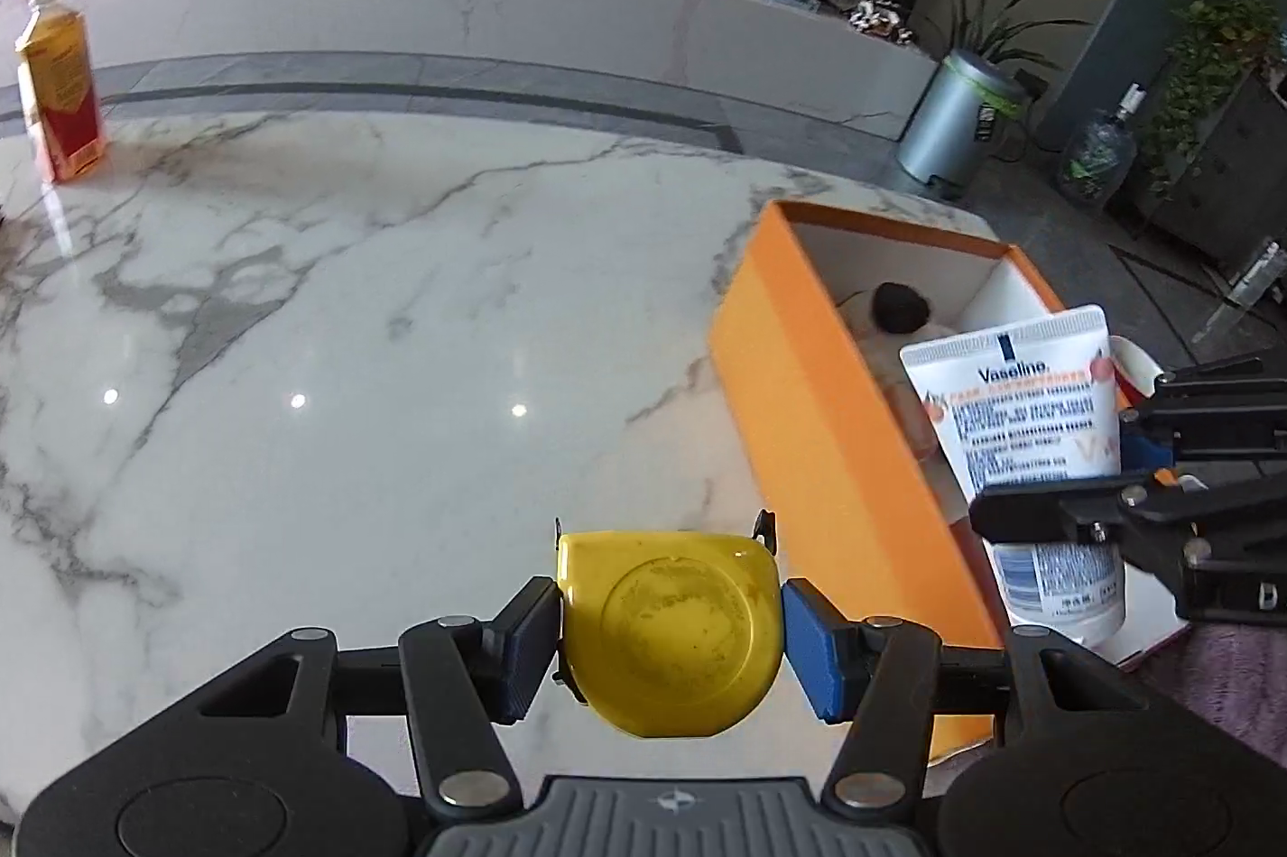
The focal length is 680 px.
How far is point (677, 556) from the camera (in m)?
0.144
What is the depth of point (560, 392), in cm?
38.5
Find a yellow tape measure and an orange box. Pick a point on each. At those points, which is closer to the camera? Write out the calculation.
Yellow tape measure: at (671, 631), depth ≈ 13.7 cm
Orange box: at (798, 372), depth ≈ 34.2 cm
Compare the depths: 13.7 < 34.2
Closer to the camera: yellow tape measure
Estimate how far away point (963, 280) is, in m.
0.459
